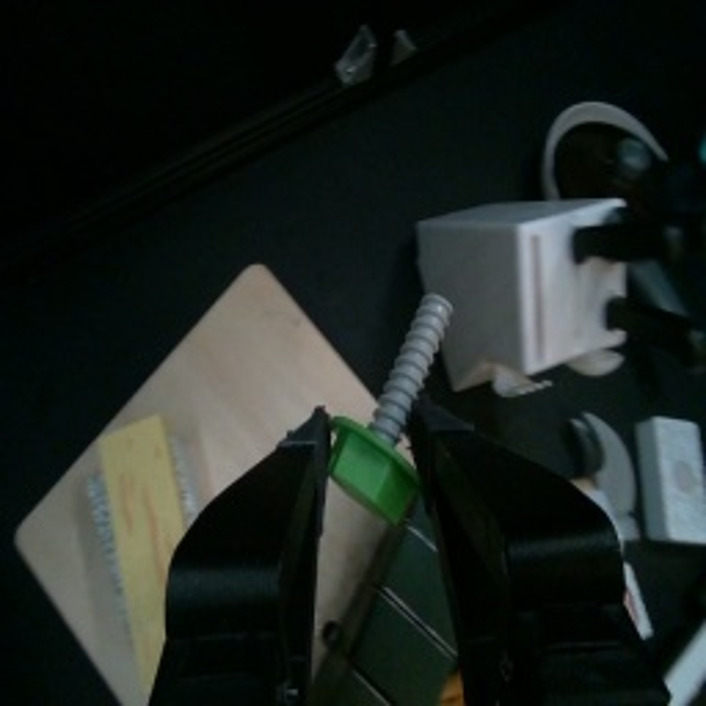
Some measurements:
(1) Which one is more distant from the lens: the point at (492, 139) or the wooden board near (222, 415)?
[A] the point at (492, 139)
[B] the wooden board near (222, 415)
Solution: A
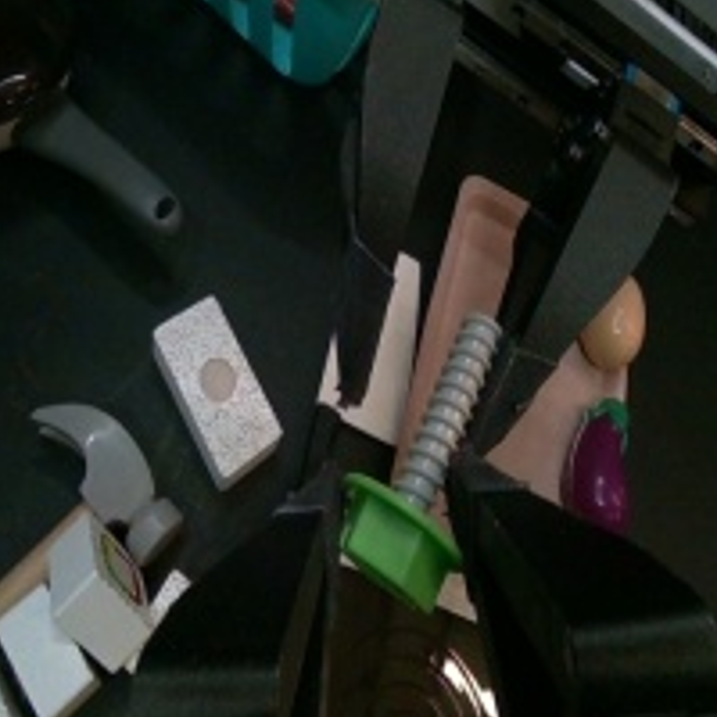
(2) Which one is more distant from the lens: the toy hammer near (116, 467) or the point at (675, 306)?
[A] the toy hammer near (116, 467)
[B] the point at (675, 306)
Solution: B
